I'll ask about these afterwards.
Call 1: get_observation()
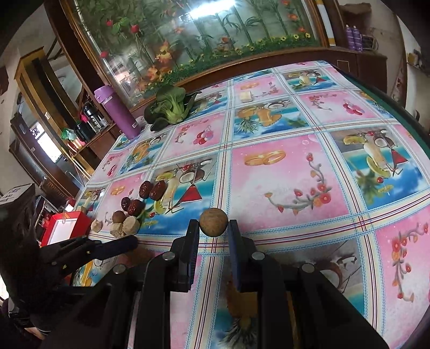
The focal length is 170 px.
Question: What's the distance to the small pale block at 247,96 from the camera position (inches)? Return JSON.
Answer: {"result_in": 14.2}

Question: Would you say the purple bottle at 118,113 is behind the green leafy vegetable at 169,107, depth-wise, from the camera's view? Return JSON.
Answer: {"result": true}

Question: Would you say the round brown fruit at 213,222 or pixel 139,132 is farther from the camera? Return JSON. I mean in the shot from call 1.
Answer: {"result": "pixel 139,132"}

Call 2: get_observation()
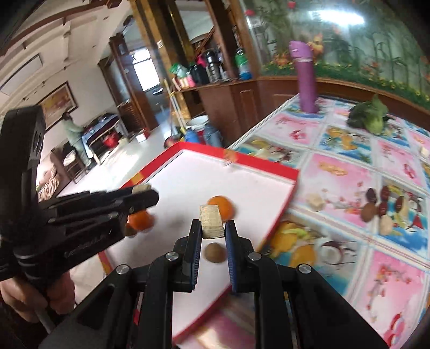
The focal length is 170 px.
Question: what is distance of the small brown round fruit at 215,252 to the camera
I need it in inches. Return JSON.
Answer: {"result_in": 6.2}

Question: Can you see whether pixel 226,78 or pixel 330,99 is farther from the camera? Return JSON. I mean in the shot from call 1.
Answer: {"result": "pixel 226,78"}

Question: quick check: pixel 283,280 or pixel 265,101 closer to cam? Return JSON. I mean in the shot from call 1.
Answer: {"result": "pixel 283,280"}

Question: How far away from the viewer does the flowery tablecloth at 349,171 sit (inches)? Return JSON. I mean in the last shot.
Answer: {"result_in": 8.3}

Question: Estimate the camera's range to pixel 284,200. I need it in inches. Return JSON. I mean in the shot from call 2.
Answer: {"result_in": 8.2}

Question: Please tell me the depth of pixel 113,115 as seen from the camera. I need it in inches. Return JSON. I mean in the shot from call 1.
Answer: {"result_in": 17.6}

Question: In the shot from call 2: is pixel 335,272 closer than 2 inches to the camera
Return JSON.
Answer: {"result": false}

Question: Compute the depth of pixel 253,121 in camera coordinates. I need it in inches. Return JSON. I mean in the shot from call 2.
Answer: {"result_in": 58.2}

